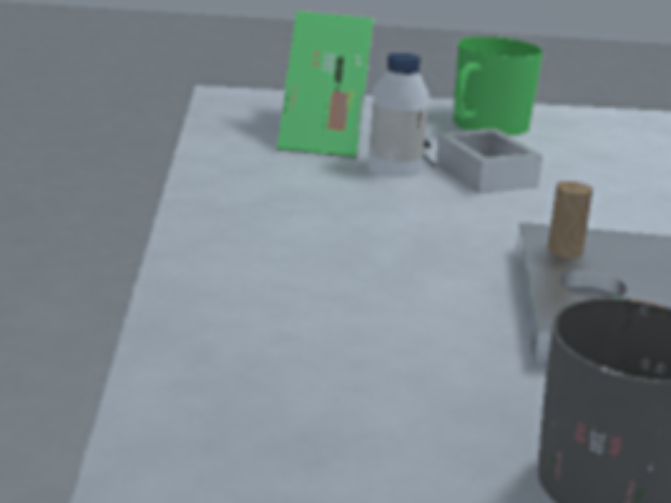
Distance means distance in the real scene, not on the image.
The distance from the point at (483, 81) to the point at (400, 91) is 17.4 centimeters.
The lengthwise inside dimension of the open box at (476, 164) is 6.4 centimeters.
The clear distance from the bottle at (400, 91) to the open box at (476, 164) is 1.8 centimeters.
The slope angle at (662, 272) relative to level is 0 degrees.
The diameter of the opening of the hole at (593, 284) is 4.6 centimeters.
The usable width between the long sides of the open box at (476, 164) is 4.9 centimeters.
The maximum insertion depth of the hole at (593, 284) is 1.3 centimeters.
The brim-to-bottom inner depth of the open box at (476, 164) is 2.4 centimeters.
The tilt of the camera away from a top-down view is 66 degrees.
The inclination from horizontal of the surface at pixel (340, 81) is 53 degrees.
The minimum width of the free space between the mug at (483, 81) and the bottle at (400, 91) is 9.0 centimeters.
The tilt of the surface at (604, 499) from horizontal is 86 degrees.
